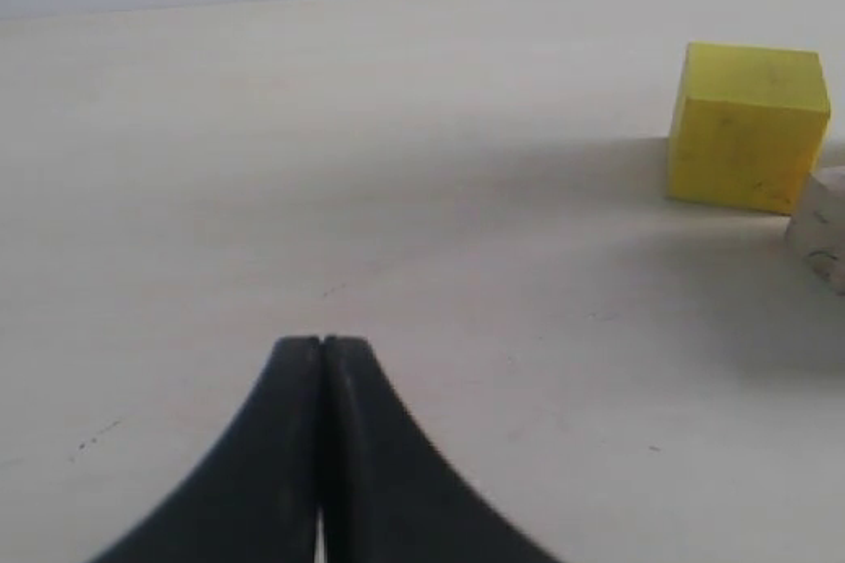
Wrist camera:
hand lateral shift for the tiny cube located at (753, 109): 195 mm to the right
the tiny cube located at (753, 109) forward distance from tips along the tool axis: 256 mm
